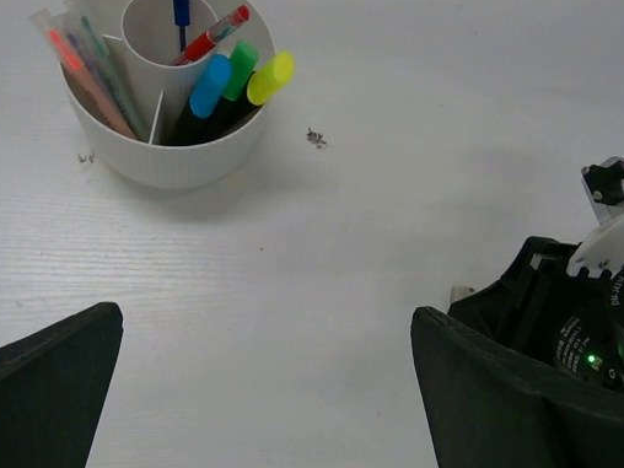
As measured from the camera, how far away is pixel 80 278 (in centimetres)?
35.4

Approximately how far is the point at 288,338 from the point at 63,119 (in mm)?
259

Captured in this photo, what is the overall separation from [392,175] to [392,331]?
14.3cm

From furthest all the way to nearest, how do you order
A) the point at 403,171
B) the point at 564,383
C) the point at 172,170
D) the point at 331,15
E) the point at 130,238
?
1. the point at 331,15
2. the point at 403,171
3. the point at 130,238
4. the point at 172,170
5. the point at 564,383

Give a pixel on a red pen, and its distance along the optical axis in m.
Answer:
(215, 33), 0.292 m

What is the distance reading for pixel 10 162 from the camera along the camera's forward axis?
0.368 m

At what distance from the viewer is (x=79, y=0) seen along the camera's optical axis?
1.004 ft

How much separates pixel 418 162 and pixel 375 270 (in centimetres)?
11.7

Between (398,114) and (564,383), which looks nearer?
(564,383)

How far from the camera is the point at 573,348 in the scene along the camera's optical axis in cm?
28.4

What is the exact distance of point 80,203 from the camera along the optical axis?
37.2 cm

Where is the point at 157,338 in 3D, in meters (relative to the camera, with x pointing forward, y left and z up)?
(0.356, 0.118, -0.080)

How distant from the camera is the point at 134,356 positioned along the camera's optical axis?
347 mm

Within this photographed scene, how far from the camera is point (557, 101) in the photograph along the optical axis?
53.1 cm

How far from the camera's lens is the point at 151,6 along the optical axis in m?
0.315

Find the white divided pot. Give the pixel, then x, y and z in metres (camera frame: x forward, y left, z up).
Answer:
(170, 160), at (0.320, 0.095, 0.049)

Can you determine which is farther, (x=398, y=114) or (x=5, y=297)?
(x=398, y=114)

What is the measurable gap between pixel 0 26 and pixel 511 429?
486mm

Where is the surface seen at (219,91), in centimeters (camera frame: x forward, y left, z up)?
(29.6, 5.7, 8.7)
